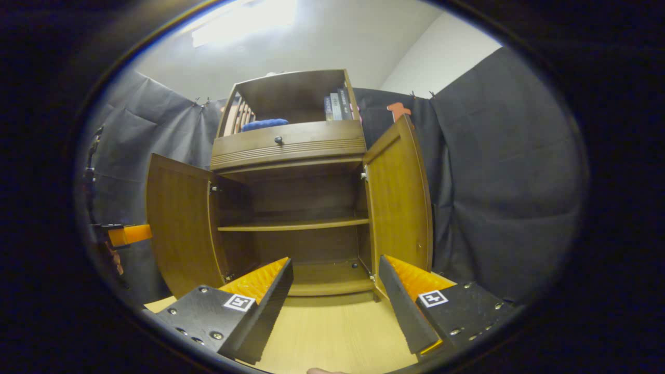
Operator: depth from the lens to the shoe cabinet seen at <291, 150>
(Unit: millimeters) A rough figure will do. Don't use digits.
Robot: four hundred ninety-eight millimetres
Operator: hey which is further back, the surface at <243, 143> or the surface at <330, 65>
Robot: the surface at <330, 65>
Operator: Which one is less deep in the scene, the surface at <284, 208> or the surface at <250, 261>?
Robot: the surface at <250, 261>
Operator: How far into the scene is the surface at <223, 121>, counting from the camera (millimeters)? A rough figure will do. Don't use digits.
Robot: five hundred twenty-seven millimetres
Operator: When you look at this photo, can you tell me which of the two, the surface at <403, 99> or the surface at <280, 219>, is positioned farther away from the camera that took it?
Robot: the surface at <403, 99>
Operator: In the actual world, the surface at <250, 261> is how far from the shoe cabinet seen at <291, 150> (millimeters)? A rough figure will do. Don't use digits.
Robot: six hundred seven millimetres
